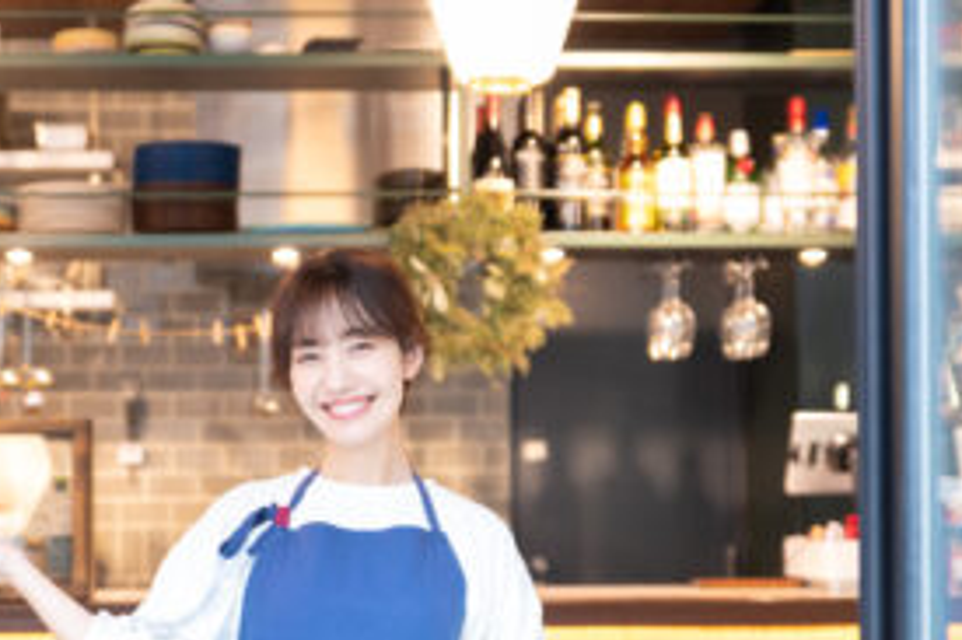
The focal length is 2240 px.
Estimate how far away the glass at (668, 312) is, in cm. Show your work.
Edges: (672, 263), (671, 362)
Actual size ≈ 21.5 cm
Apparent size = √((672 − 671)² + (362 − 263)²) = 99 px
Depth = focal length × actual size ÷ apparent size = 2240 × 21.5 ÷ 99 = 486.5 cm
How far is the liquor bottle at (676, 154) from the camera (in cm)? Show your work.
Edges: (670, 94), (675, 231)
Actual size ≈ 30.0 cm
Apparent size = √((675 − 670)² + (231 − 94)²) = 137 px
Depth = focal length × actual size ÷ apparent size = 2240 × 30.0 ÷ 137 = 490.5 cm
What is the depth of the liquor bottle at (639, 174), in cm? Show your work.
Edges: (636, 99), (636, 233)
Actual size ≈ 29.3 cm
Apparent size = 233 − 99 = 134 px
Depth = focal length × actual size ÷ apparent size = 2240 × 29.3 ÷ 134 = 489.8 cm
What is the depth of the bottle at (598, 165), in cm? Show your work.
Edges: (598, 102), (598, 230)
Actual size ≈ 28.1 cm
Apparent size = 230 − 102 = 128 px
Depth = focal length × actual size ÷ apparent size = 2240 × 28.1 ÷ 128 = 491.8 cm
